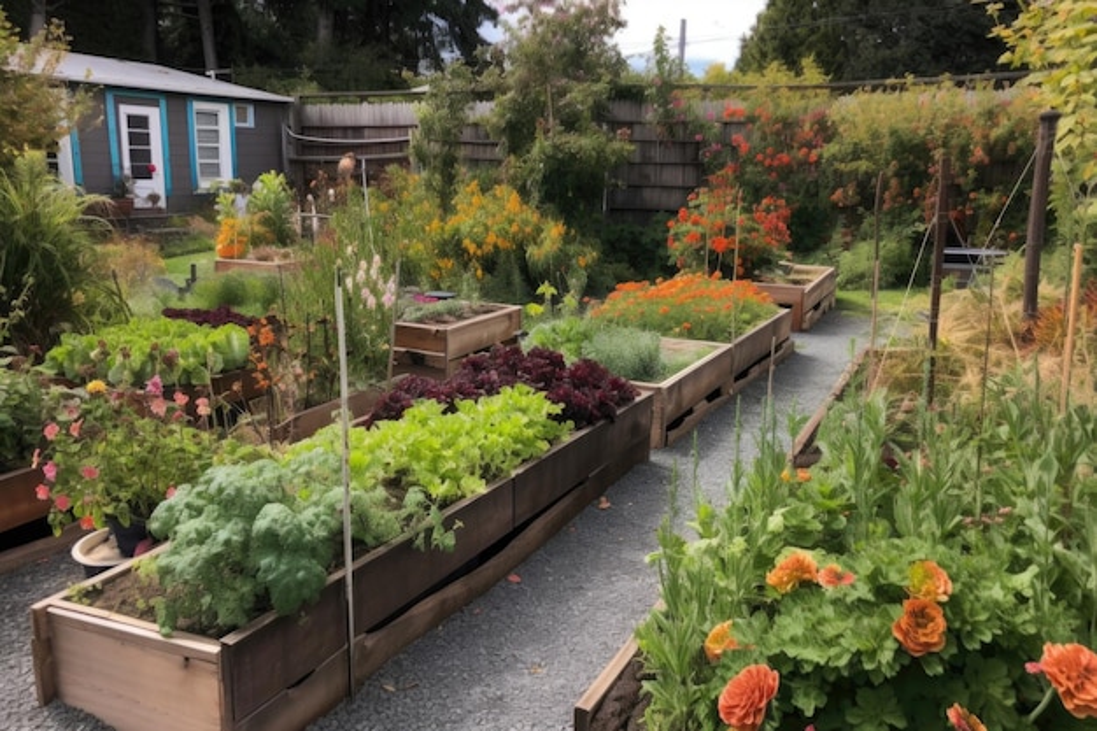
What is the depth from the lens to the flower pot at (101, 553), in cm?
302.7
